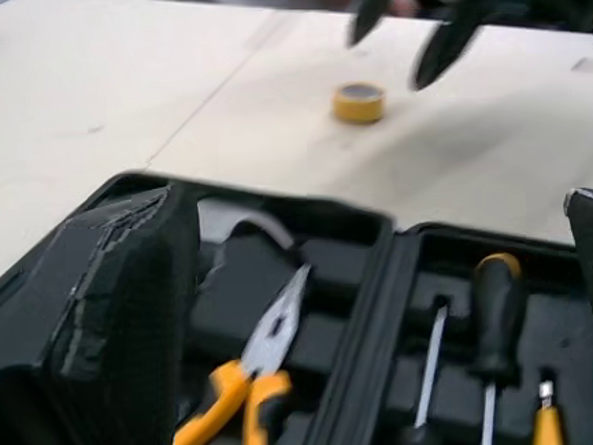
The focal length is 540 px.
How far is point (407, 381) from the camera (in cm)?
24.1
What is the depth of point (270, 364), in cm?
23.9
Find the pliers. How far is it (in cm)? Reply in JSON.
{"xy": [251, 379], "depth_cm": 23.4}
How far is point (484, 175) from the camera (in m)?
0.41
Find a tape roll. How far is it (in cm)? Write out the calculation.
Location: (358, 103)
Endpoints: (333, 102), (384, 102)
Span in the image = 384 - 333 = 51 px
True span: about 4.4 cm
Distance from the camera = focal length * true span / span in the image = 540 * 4.4 / 51 = 46.6 cm
